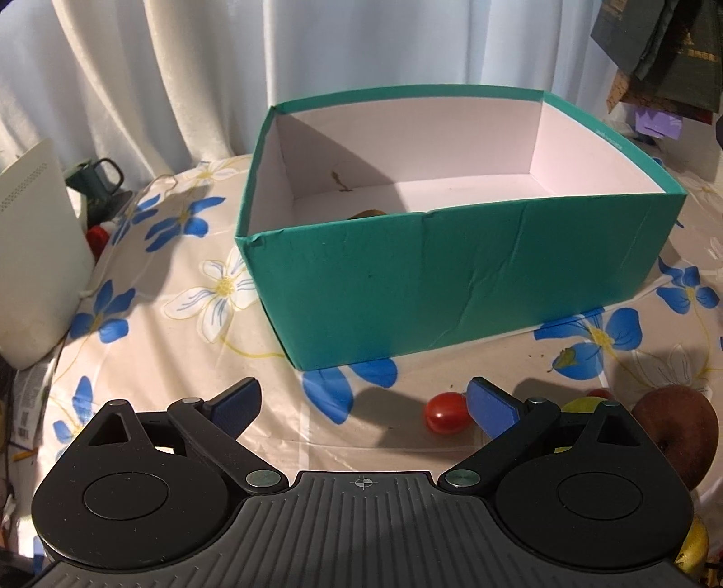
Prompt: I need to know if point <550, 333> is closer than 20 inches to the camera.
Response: yes

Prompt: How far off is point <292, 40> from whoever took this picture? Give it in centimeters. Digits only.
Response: 33.0

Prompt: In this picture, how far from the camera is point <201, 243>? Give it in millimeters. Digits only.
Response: 312

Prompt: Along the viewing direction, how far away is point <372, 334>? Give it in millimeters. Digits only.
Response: 187

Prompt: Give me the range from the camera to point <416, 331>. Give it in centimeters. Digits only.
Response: 19.3

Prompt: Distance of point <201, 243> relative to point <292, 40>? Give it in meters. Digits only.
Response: 0.280

